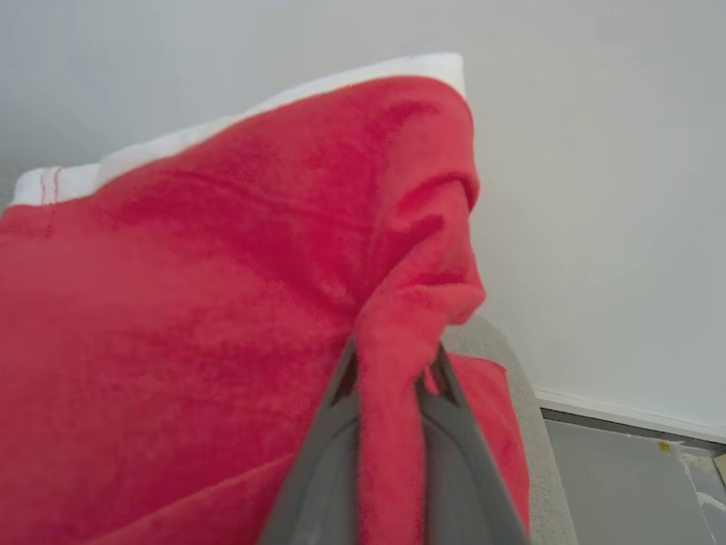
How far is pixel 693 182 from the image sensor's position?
1.314 feet

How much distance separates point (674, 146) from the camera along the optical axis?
372mm

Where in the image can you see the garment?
(184, 307)

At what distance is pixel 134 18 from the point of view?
0.978 ft

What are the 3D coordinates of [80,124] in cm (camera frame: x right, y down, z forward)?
(-19.8, -10.4, 34.9)

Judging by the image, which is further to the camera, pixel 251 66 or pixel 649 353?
pixel 649 353

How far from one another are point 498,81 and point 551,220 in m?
0.156

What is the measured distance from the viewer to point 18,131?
352 millimetres

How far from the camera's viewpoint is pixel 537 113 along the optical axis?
34.9 centimetres

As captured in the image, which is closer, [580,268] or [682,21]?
[682,21]

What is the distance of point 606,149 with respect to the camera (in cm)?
37.4

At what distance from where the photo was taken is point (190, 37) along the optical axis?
12.10 inches

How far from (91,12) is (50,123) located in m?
0.093

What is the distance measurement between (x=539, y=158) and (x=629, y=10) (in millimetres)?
119

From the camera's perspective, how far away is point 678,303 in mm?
535

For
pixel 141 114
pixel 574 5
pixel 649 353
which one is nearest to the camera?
pixel 574 5

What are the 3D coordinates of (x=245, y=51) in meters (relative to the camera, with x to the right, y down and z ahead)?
(-0.075, -0.143, 0.314)

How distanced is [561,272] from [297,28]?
34.9 cm
